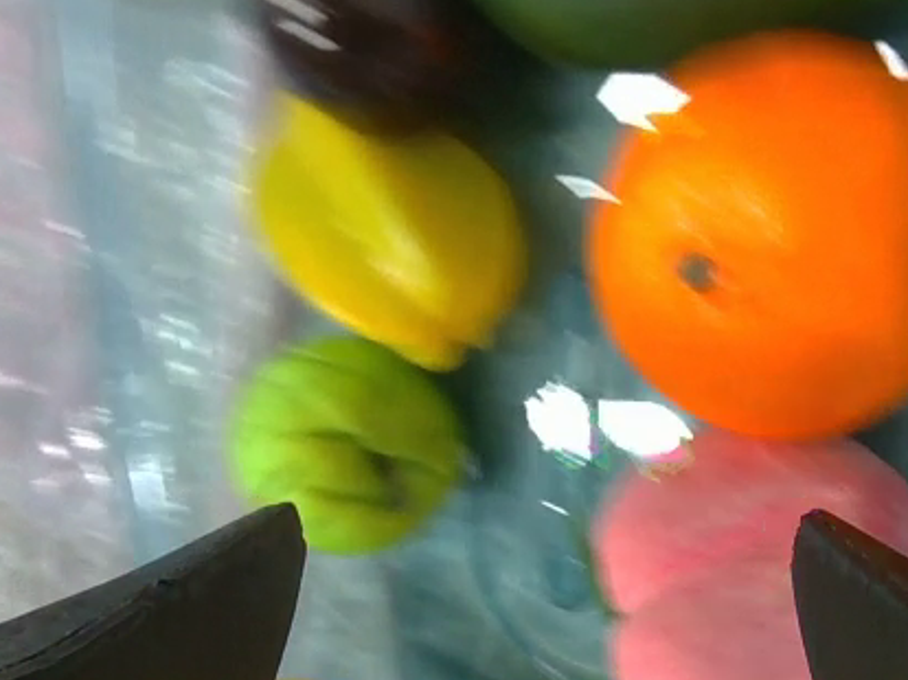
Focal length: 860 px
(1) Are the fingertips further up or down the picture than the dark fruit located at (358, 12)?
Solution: The fingertips are further down in the picture.
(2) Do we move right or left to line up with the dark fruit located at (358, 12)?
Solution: Should be left.
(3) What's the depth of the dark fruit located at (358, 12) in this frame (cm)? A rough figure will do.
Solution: The depth is 19 centimetres.
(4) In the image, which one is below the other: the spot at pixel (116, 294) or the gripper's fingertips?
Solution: In the image, the gripper's fingertips are below the spot at pixel (116, 294).
